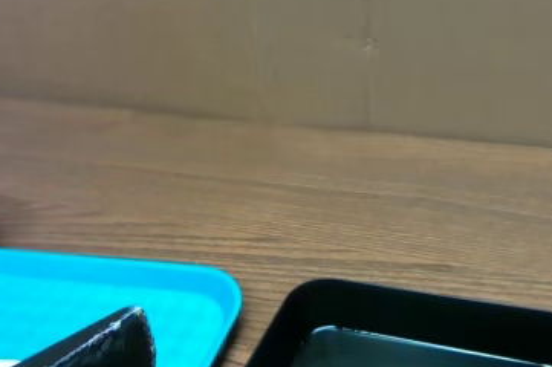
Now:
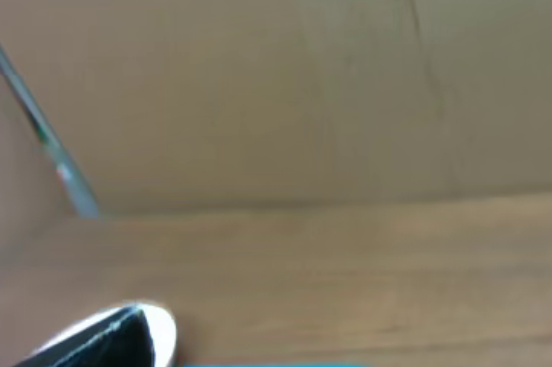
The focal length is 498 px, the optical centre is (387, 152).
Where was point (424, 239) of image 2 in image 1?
[320, 161]
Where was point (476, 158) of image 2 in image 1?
[393, 89]
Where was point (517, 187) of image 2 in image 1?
[430, 130]
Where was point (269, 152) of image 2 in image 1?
[163, 43]
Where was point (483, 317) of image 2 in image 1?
[369, 239]
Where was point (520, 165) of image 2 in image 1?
[438, 106]
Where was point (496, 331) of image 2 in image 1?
[380, 253]
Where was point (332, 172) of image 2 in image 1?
[232, 79]
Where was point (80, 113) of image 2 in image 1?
out of view
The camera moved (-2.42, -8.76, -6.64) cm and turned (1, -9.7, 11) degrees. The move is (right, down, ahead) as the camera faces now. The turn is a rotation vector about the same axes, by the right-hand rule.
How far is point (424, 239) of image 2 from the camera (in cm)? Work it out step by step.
Same point in image 1: (320, 161)
Lens distortion: small
Corrected for the turn = (320, 161) rotated by (-1, 9.7, -11) degrees = (408, 174)
Disparity in y = 174 − 239 = -65 px
Pixels from centre = 174 − 152 = 22 px
Depth = (focal length × move down − pixels from centre × move ahead) ÷ disparity = (498 × (-8.76) − 22 × (-6.64)) ÷ (-65) = (-4362.48 − (-146.08)) ÷ (-65) = -4216.4 ÷ (-65) = 64.9 cm
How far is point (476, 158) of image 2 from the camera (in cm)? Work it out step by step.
Same point in image 1: (393, 89)
Lens distortion: small
Corrected for the turn = (393, 89) rotated by (-1, 9.7, -11) degrees = (466, 89)
Disparity in y = 89 − 158 = -69 px
Pixels from centre = 89 − 152 = -63 px
Depth = (focal length × move down − pixels from centre × move ahead) ÷ disparity = (498 × (-8.76) − (-63) × (-6.64)) ÷ (-69) = (-4362.48 − 418.32) ÷ (-69) = -4780.8 ÷ (-69) = 69.3 cm
